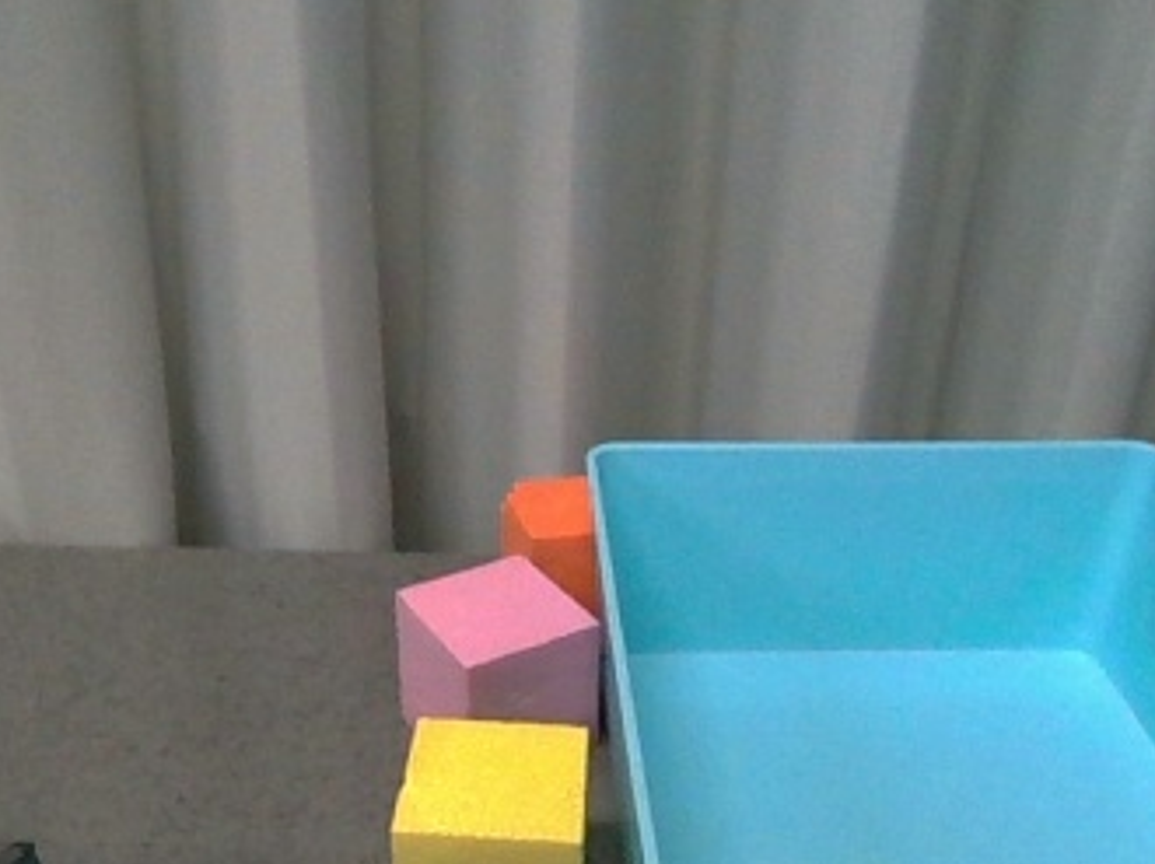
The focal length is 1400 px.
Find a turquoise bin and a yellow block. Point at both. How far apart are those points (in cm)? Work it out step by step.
Turquoise bin: at (953, 701), depth ≈ 59.5 cm
Yellow block: at (488, 830), depth ≈ 42.9 cm
Offset across the image ≈ 20.2 cm
Depth offset = 59.5 − 42.9 = 16.6 cm
Straight-line distance = √(offset across the image² + depth offset²) = √(20.2² + 16.6²) = 26.1 cm
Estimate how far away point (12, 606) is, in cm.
66.7
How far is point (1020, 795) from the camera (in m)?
0.539
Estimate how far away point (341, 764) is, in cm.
56.0
